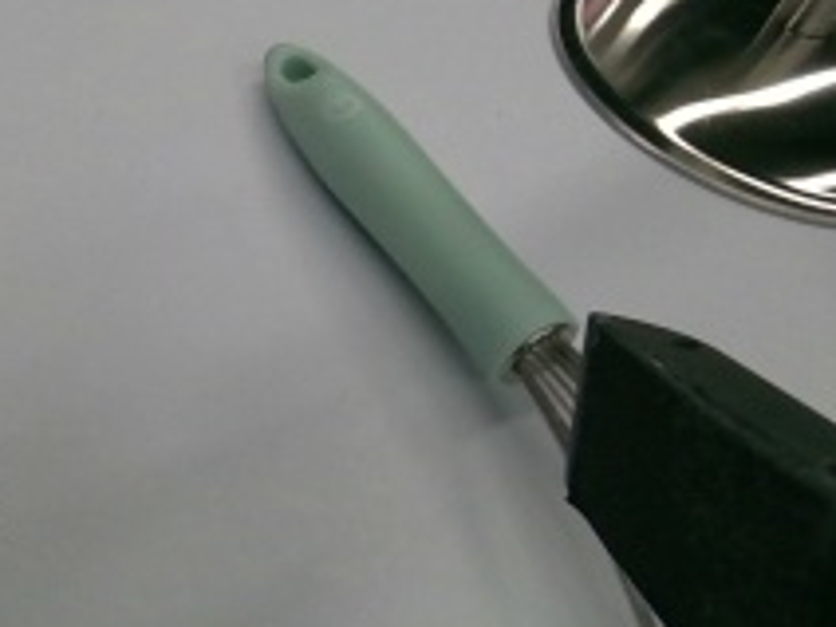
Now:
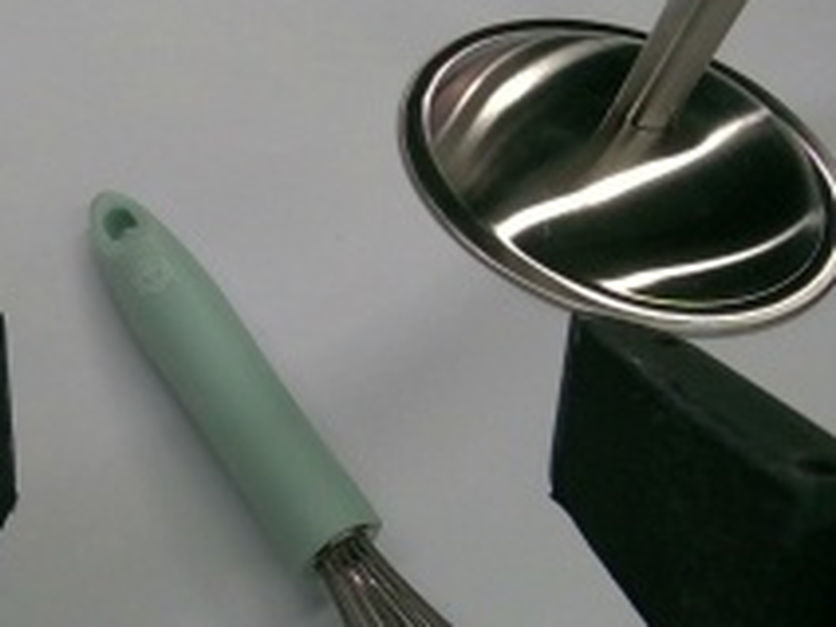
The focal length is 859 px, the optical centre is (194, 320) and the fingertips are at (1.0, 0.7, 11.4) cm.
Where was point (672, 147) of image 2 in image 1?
[834, 59]
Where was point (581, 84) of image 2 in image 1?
out of view
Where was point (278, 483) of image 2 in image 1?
[469, 289]
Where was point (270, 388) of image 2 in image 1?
[454, 206]
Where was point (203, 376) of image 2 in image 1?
[391, 196]
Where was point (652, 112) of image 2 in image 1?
[814, 20]
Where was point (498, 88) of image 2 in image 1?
out of view
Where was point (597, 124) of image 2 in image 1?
[758, 29]
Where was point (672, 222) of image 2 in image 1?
[835, 126]
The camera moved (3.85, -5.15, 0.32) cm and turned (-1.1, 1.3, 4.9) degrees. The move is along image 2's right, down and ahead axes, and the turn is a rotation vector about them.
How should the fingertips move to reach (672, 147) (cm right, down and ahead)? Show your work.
Match in image 1: (834, 59)
Lens distortion: small
With the camera's turn undone = (834, 59) rotated by (1.1, -1.3, -4.9) degrees = (783, -7)
Parallax in y = -7 - 147 = -154 px
Pixels from centre = -7 - 320 = -327 px
Depth = (focal length * move down - pixels from centre * move ahead) / parallax = (859 * (-5.15) - (-327) * 0.32) / (-154) = (-4423.85 - (-104.64)) / (-154) = -4319.21 / (-154) = 28.0 cm
Right of the camera ≈ 15.7 cm
Down from the camera ≈ -5.7 cm
Offset = (right, down, depth) - fingertips = (15.7, -5.7, 28.0) - (1.0, 0.7, 11.4) = (14.7, -6.4, 16.6) cm
Would closing now pinch that exact spot? no
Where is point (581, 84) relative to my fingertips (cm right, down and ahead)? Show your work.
Match in image 1: out of view, so can't triangulate
Estimated depth ≈ 29.6 cm
Right of the camera ≈ 13.5 cm
Down from the camera ≈ -8.2 cm
Offset = (right, down, depth) - fingertips = (13.5, -8.2, 29.6) - (1.0, 0.7, 11.4) = (12.5, -8.9, 18.2) cm
Would closing now pinch that exact spot? no
